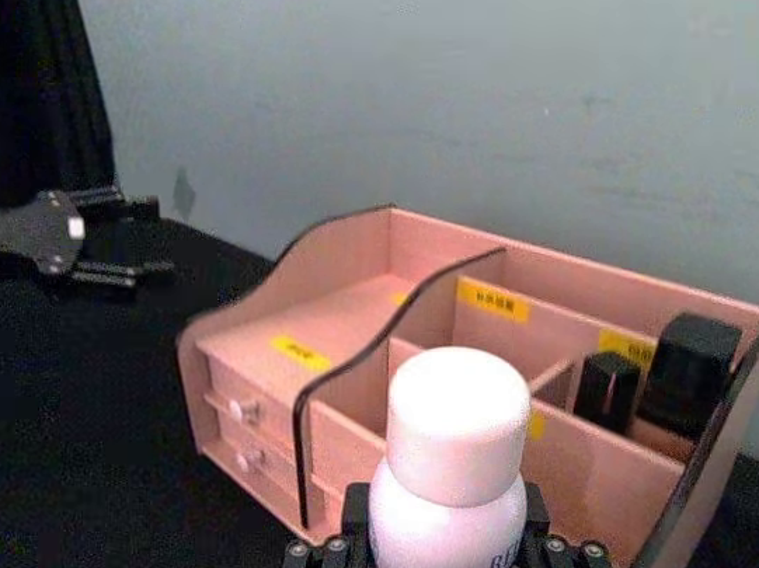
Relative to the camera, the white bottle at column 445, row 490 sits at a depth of 5 in.
